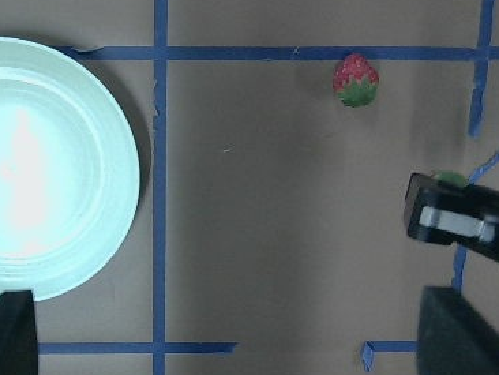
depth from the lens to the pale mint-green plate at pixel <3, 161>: 18.5 in.
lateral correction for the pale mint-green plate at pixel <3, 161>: Left by 5.9 in.
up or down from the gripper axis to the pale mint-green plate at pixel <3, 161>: Down.
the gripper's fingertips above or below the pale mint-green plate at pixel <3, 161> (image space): Below.
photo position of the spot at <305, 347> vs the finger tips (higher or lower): Lower.
